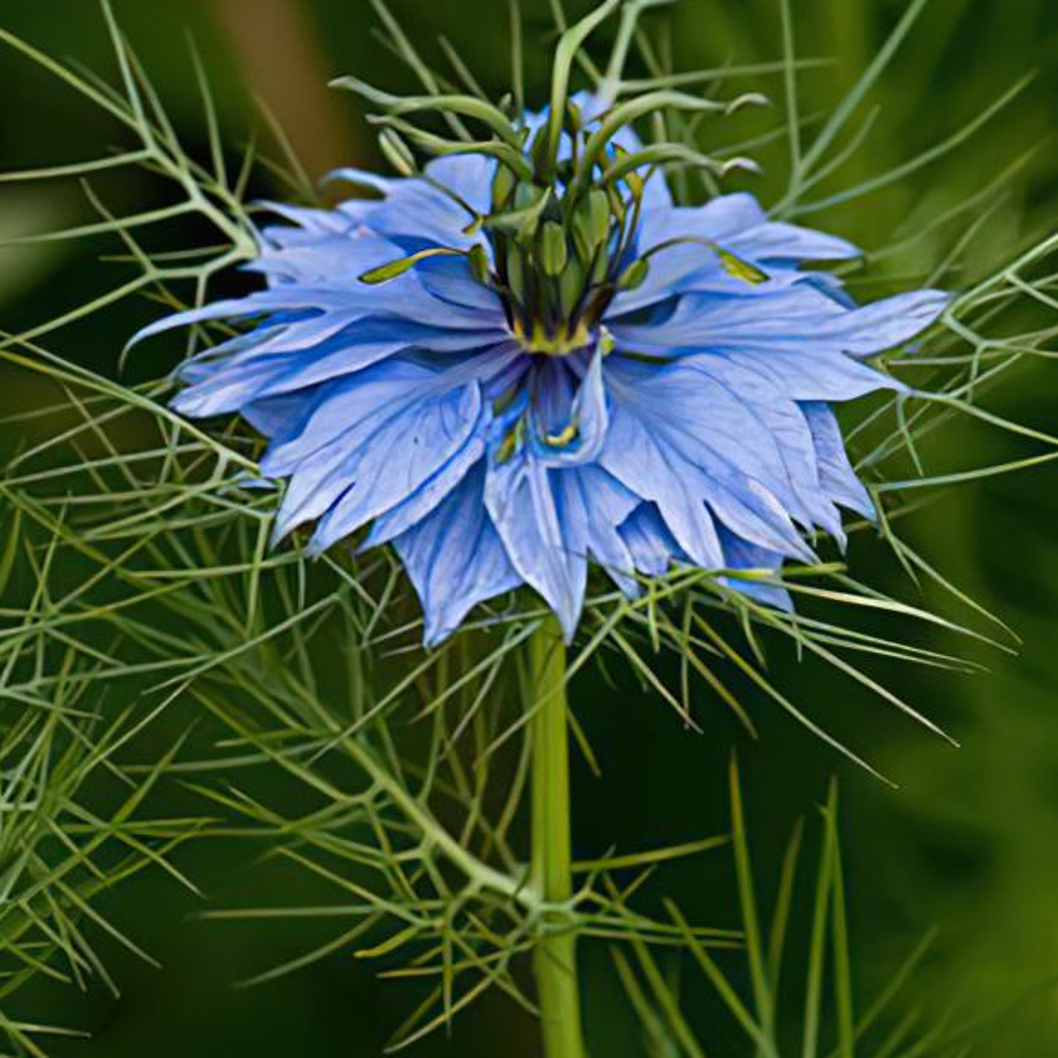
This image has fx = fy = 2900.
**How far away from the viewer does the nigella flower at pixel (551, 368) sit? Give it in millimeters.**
163 mm

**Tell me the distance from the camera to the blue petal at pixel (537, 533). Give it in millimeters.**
151 mm

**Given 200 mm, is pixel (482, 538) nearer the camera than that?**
Yes

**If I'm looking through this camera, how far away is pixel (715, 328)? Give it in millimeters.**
163 mm

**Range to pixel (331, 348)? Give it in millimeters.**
162 mm

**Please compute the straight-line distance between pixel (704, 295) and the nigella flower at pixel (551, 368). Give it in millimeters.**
11 mm

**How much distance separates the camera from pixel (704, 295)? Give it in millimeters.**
167 mm

